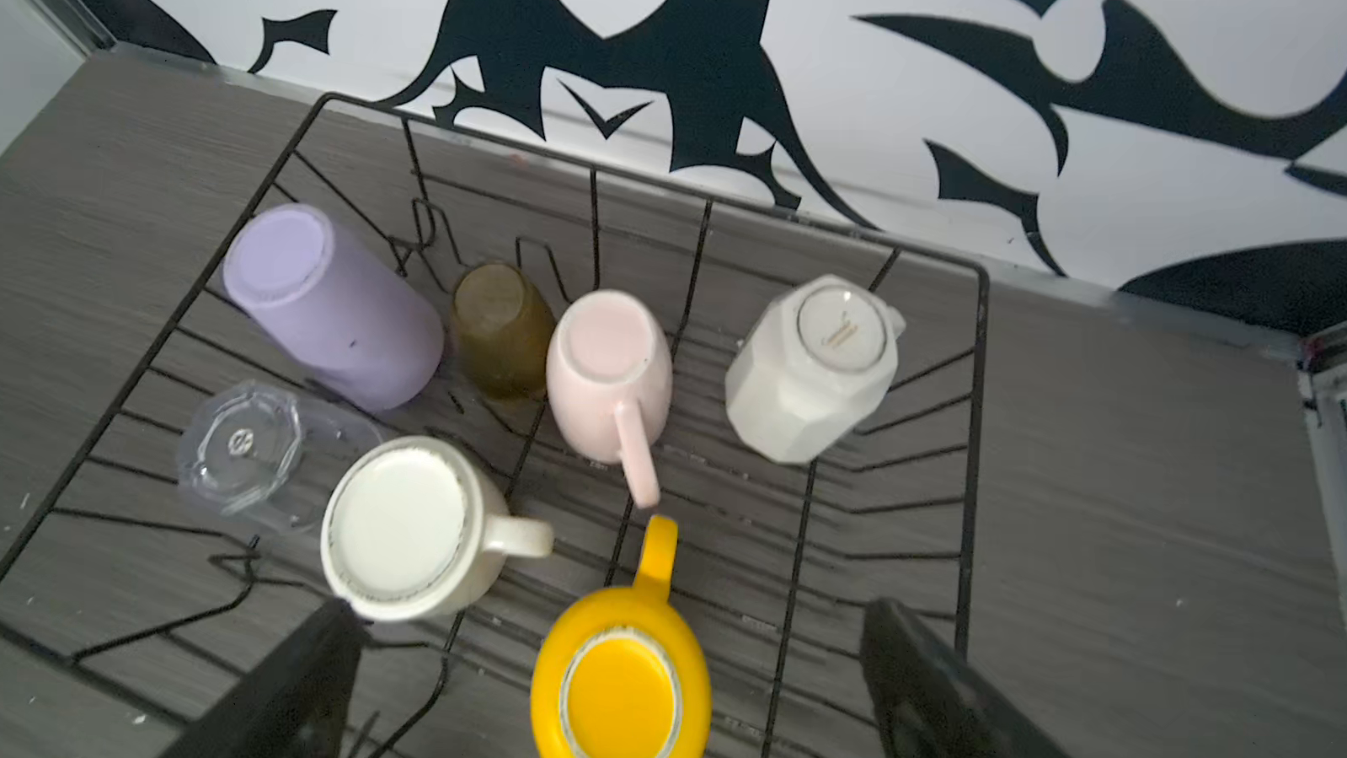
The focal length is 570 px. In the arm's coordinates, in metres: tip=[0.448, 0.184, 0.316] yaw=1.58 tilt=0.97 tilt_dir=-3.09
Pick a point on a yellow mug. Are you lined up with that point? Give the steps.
Yellow mug: at (619, 674)
Where the gripper would land if lowered vertically: (633, 631)
Offset right in the image ≈ -0.006 m
Offset up in the image ≈ -0.016 m
Image right, in the arm's axes = (cos(yaw), sin(yaw)) = (cos(1.58), sin(1.58)) = (-0.009, 1.000)
Image up, in the arm's axes = (-sin(yaw), cos(yaw)) = (-1.000, -0.009)
Move = offset right × image right + offset up × image up = -0.006 × (-0.009, 1.000) + (-0.016) × (-1.000, -0.009) = (0.016, -0.006) m
Target = tip + move = (0.448, 0.184) + (0.016, -0.006) = (0.464, 0.178) m
Length of the move = √(0.016² + (-0.006)²) = 0.017 m
Lined up (within 0.02 m)? 0.017 < 0.02, so yes
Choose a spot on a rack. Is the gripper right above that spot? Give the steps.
Rack: at (815, 538)
Where the gripper would land if lowered vertically: (633, 631)
Offset right in the image ≈ 0.120 m
Offset up in the image ≈ 0.050 m
Image right, in the arm's axes = (cos(yaw), sin(yaw)) = (cos(1.58), sin(1.58)) = (-0.009, 1.000)
Image up, in the arm's axes = (-sin(yaw), cos(yaw)) = (-1.000, -0.009)
Move = offset right × image right + offset up × image up = 0.120 × (-0.009, 1.000) + 0.050 × (-1.000, -0.009) = (-0.051, 0.120) m
Target = tip + move = (0.448, 0.184) + (-0.051, 0.120) = (0.397, 0.304) m
Length of the move = √((-0.051)² + 0.120²) = 0.130 m
Lined up (within 0.02 m)? 0.130 ≥ 0.02, so no
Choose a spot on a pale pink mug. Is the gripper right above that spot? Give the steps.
Pale pink mug: at (608, 373)
Where the gripper would land if lowered vertically: (633, 631)
Offset right in the image ≈ -0.010 m
Offset up in the image ≈ 0.110 m
Image right, in the arm's axes = (cos(yaw), sin(yaw)) = (cos(1.58), sin(1.58)) = (-0.009, 1.000)
Image up, in the arm's axes = (-sin(yaw), cos(yaw)) = (-1.000, -0.009)
Move = offset right × image right + offset up × image up = -0.010 × (-0.009, 1.000) + 0.110 × (-1.000, -0.009) = (-0.110, -0.011) m
Target = tip + move = (0.448, 0.184) + (-0.110, -0.011) = (0.338, 0.173) m
Length of the move = √((-0.110)² + (-0.011)²) = 0.111 m
Lined up (within 0.02 m)? 0.111 ≥ 0.02, so no
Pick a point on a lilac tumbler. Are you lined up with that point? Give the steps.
Lilac tumbler: at (327, 299)
Where the gripper would land if lowered vertically: (633, 631)
Offset right in the image ≈ -0.160 m
Offset up in the image ≈ 0.146 m
Image right, in the arm's axes = (cos(yaw), sin(yaw)) = (cos(1.58), sin(1.58)) = (-0.009, 1.000)
Image up, in the arm's axes = (-sin(yaw), cos(yaw)) = (-1.000, -0.009)
Move = offset right × image right + offset up × image up = -0.160 × (-0.009, 1.000) + 0.146 × (-1.000, -0.009) = (-0.145, -0.161) m
Target = tip + move = (0.448, 0.184) + (-0.145, -0.161) = (0.303, 0.023) m
Length of the move = √((-0.145)² + (-0.161)²) = 0.217 m
Lined up (within 0.02 m)? 0.217 ≥ 0.02, so no
